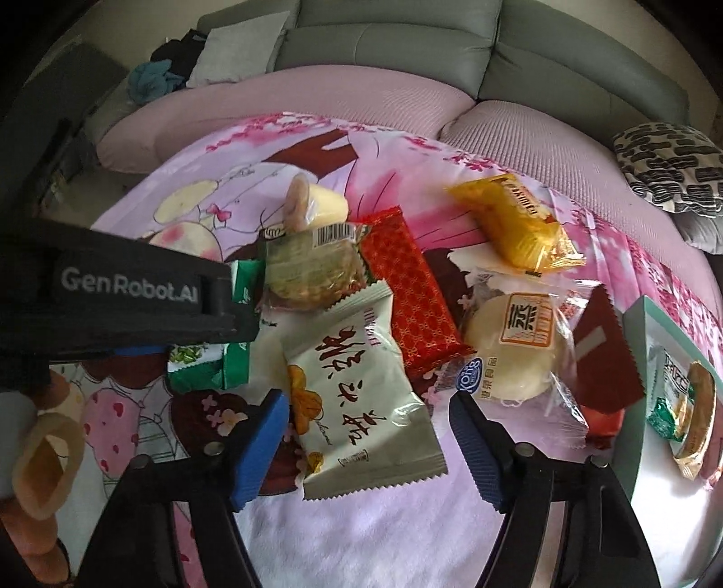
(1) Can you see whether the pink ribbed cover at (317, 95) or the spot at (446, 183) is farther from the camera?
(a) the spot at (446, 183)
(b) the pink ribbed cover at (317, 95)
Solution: b
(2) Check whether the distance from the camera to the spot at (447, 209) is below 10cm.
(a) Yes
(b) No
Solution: b
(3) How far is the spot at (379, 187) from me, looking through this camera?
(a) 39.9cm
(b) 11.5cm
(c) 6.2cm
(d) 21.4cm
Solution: d
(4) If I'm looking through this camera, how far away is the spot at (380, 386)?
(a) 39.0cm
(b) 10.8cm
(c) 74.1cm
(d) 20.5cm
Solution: b
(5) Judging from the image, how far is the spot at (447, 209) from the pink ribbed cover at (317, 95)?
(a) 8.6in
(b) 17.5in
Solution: b
